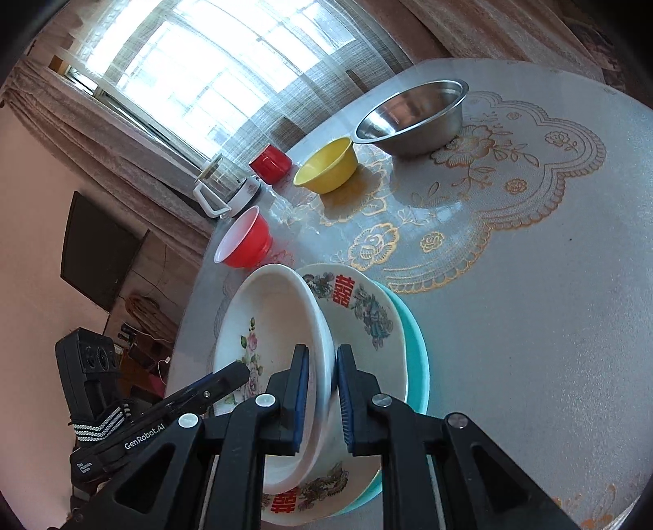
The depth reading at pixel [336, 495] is 91 millimeters.
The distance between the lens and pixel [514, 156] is 161 millimeters.
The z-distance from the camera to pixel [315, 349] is 106 millimeters.
